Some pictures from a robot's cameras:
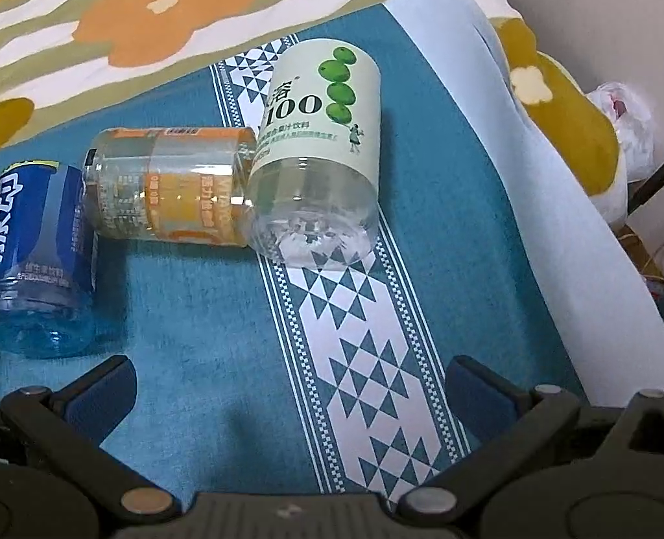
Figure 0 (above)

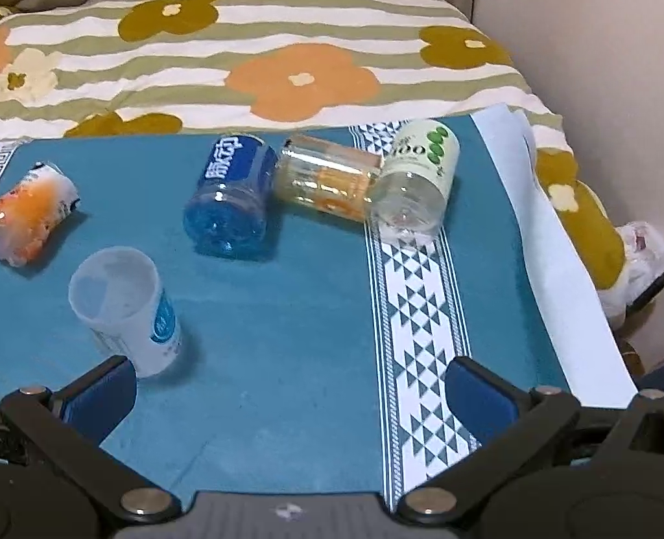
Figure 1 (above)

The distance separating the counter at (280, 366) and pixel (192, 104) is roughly 0.645 m.
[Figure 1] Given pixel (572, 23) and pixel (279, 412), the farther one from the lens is pixel (572, 23).
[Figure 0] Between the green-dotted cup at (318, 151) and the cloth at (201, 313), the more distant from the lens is the cloth.
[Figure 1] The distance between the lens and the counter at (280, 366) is 0.326 m.
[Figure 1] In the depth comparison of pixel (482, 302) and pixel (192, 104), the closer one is pixel (482, 302).
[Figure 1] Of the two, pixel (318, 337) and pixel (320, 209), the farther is pixel (320, 209).
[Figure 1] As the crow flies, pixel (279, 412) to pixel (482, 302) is 0.177 m.
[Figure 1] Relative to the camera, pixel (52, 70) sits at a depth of 0.906 m.
